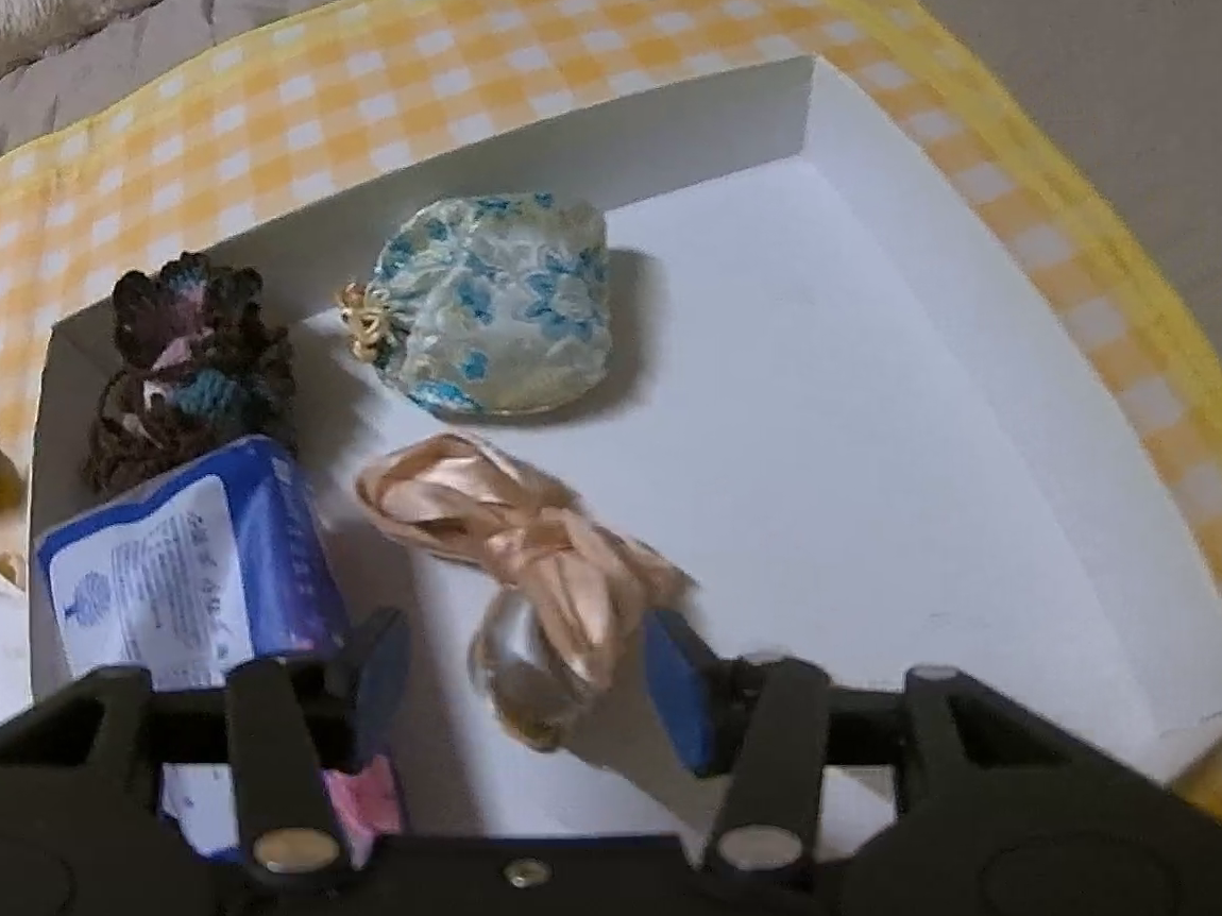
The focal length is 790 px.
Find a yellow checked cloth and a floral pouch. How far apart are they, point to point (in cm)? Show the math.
Yellow checked cloth: at (337, 96), depth ≈ 37.2 cm
Floral pouch: at (478, 311), depth ≈ 24.2 cm
Gap in the image plane ≈ 15.9 cm
Depth gap = 37.2 − 24.2 = 13.0 cm
Total distance = √(gap in the image plane² + depth gap²) = √(15.9² + 13.0²) = 20.5 cm
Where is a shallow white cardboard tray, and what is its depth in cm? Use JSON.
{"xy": [845, 412], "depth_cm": 24.8}
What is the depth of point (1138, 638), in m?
0.179
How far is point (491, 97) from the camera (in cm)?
35.4
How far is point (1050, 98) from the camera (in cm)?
30.2
